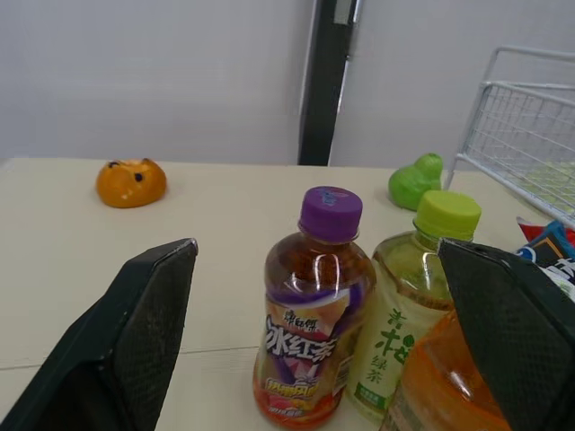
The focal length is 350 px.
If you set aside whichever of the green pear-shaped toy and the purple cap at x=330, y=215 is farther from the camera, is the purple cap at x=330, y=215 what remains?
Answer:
yes
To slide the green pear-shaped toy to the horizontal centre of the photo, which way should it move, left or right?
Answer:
left
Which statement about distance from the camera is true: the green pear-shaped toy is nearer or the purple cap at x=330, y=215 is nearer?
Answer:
the purple cap is nearer
